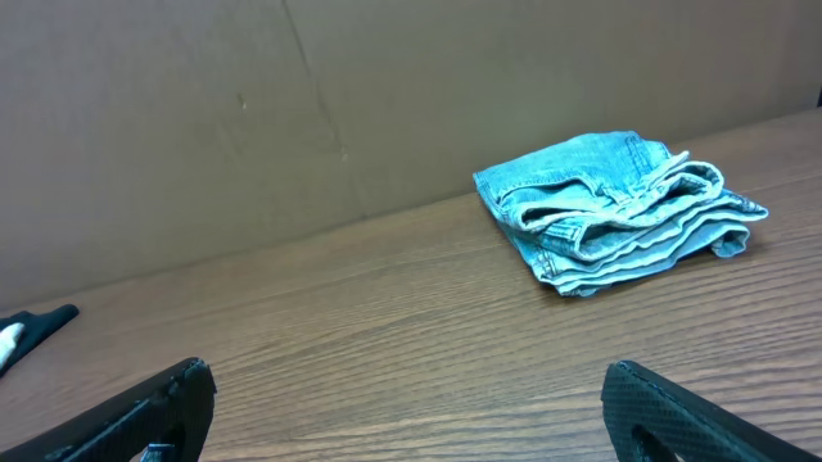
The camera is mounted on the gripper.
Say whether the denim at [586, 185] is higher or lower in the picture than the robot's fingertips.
higher
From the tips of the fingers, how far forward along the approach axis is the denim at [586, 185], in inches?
14.0 in
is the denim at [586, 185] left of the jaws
no
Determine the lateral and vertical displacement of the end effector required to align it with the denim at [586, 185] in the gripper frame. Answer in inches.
right 7.5 in, then down 2.8 in
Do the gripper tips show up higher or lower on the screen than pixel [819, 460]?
higher
